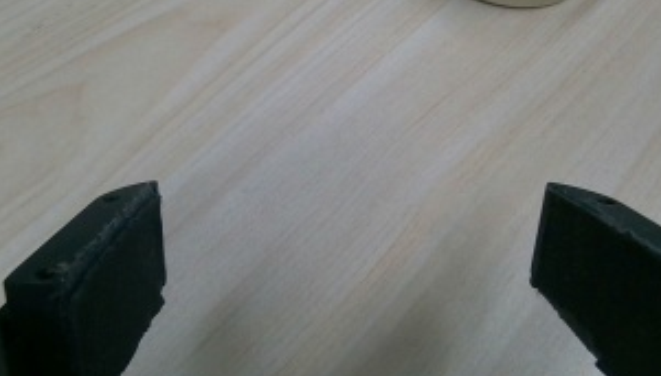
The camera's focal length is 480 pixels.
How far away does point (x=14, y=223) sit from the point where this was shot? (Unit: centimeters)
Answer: 12.9
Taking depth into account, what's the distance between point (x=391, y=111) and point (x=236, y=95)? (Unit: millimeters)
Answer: 51
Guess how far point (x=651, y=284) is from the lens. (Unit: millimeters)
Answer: 71
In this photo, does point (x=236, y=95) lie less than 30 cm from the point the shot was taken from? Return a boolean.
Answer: True
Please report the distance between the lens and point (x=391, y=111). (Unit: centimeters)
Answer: 15.4
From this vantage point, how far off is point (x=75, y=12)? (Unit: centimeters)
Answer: 16.5
